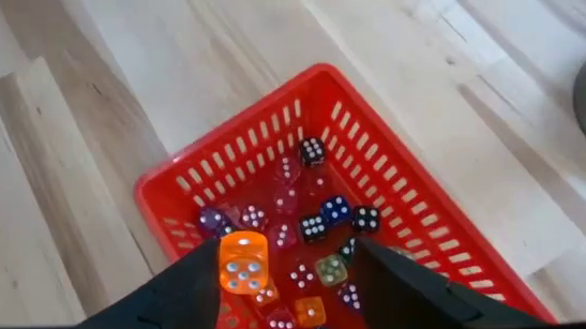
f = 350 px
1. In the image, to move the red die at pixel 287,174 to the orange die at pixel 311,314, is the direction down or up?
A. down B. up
A.
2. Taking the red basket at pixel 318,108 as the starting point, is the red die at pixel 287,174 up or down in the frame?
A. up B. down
B.
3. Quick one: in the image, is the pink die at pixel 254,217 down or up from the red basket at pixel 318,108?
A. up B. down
B.
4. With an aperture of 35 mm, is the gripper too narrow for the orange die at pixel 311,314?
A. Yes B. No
B.
